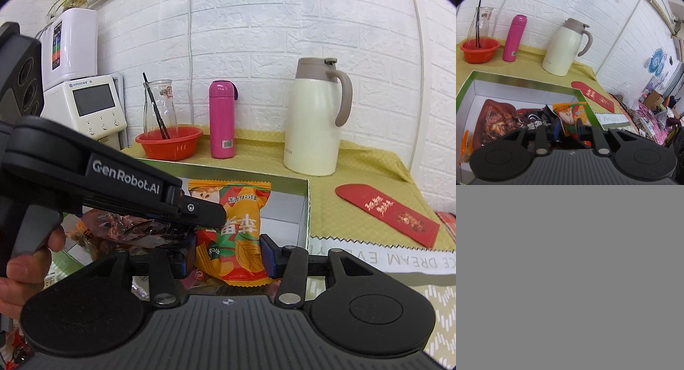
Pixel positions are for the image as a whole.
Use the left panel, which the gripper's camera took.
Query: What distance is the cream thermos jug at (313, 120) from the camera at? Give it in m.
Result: About 0.405 m.
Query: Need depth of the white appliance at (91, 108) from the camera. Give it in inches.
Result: 22.2 in or so.
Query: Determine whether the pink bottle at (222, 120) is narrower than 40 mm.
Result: no
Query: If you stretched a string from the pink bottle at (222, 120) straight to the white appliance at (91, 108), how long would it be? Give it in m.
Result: Approximately 0.451 m.
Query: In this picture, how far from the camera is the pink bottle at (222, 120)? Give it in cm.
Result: Roughly 51.3 cm from the viewpoint.
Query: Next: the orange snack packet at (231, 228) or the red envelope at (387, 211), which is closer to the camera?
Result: The orange snack packet is closer to the camera.
